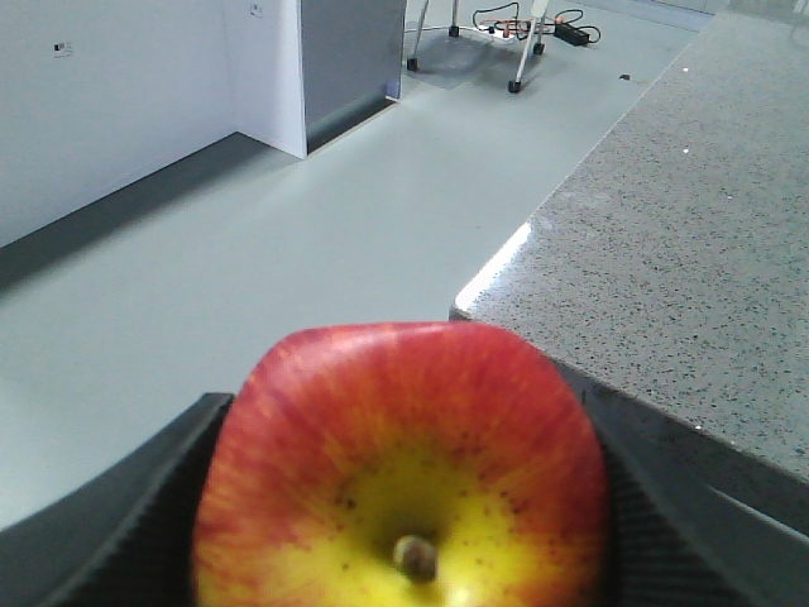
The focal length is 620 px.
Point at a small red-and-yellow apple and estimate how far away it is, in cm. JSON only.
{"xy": [405, 417], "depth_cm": 6.1}
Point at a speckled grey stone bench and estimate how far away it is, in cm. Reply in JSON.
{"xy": [683, 226], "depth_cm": 51.4}
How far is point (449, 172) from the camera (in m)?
2.185
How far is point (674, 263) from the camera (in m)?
0.473
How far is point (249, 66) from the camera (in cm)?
210.6
